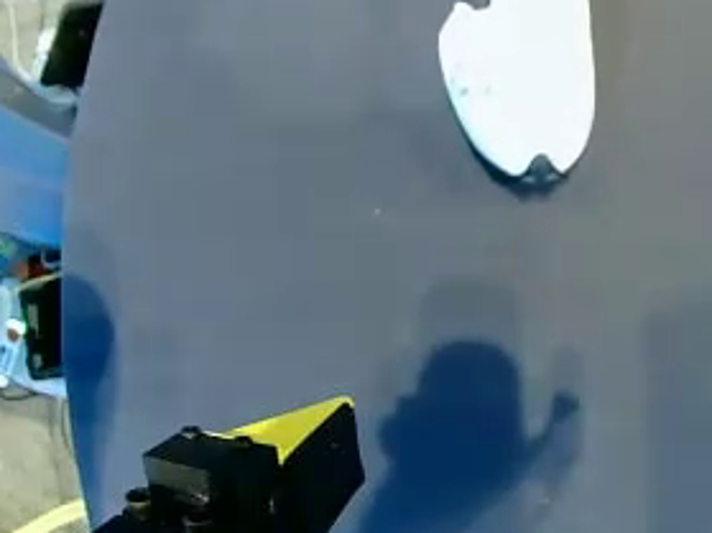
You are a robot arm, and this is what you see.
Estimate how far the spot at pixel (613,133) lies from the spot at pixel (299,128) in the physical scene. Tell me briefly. Around 0.244 m.
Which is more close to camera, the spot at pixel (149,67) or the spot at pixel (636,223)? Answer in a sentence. The spot at pixel (636,223) is the nearer one.
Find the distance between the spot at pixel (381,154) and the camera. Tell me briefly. Roughly 0.397 m.
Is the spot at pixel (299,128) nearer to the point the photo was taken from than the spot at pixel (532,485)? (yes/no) no
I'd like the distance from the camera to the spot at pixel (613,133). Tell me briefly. Roughly 0.359 m.
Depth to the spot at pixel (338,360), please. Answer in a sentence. It's roughly 0.392 m from the lens.
